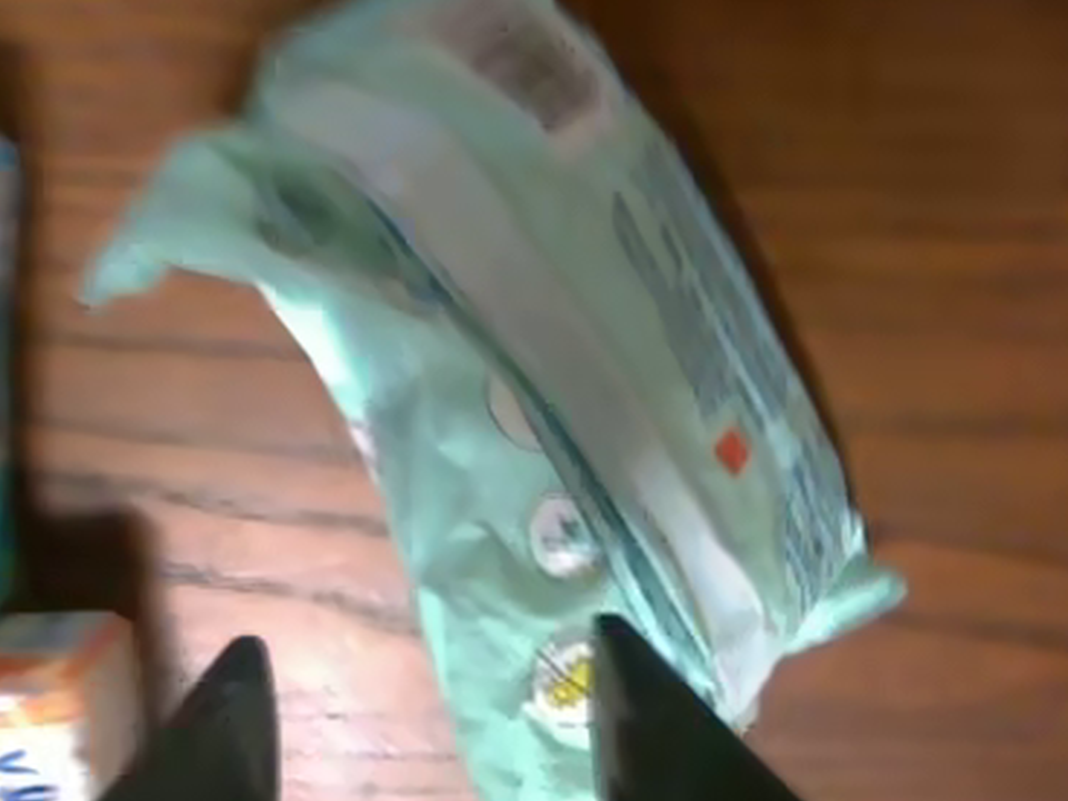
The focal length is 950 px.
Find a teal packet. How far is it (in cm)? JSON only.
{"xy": [445, 192], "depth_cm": 13.0}
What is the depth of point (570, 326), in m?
0.131
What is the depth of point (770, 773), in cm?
6.4
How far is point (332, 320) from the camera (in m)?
0.137
